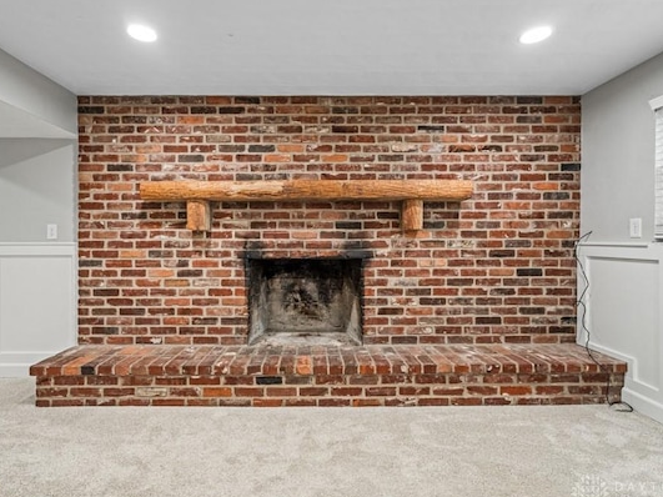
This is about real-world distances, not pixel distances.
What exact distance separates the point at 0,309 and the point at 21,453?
54.5 inches

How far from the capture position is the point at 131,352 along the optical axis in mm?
2446

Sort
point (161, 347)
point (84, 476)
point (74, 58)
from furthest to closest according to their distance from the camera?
point (161, 347) > point (74, 58) > point (84, 476)

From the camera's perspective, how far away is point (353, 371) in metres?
2.26

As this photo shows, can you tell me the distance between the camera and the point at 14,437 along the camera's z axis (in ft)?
6.06

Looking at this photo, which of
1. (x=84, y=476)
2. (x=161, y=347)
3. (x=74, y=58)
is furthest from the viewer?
(x=161, y=347)

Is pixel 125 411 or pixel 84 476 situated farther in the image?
pixel 125 411

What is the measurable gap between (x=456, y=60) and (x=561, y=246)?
1476mm

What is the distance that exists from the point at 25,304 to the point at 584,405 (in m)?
3.65

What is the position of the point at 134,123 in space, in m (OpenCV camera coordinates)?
(-1.35, -0.86, 2.58)

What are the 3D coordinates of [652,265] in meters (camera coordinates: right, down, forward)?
(1.76, 0.09, 2.24)

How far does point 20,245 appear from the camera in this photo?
259 cm

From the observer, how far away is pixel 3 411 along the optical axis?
2.11 metres

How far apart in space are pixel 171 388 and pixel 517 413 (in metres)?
1.96

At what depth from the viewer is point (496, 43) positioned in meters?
1.98

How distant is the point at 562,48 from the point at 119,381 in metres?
3.01

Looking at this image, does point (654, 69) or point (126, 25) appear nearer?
point (126, 25)

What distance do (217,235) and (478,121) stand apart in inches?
77.1

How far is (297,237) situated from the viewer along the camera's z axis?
8.79ft

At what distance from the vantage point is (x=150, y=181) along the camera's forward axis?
2584 millimetres

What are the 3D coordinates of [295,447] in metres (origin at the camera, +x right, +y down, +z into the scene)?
(-0.17, 0.93, 1.82)

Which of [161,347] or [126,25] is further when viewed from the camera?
[161,347]

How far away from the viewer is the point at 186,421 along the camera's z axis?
205cm
